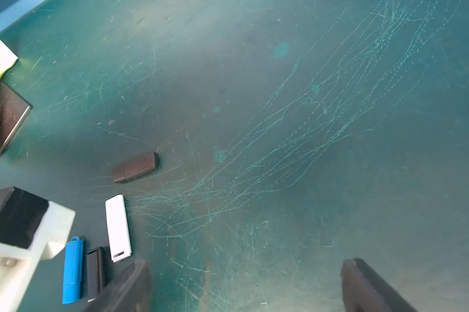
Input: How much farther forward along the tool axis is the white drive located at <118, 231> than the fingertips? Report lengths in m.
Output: 0.122 m.
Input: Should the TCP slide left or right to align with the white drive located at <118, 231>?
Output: Left.
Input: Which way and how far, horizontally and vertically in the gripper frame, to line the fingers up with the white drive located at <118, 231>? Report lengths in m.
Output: 0.123 m to the left / 0.101 m down.
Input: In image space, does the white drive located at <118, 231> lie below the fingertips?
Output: No.
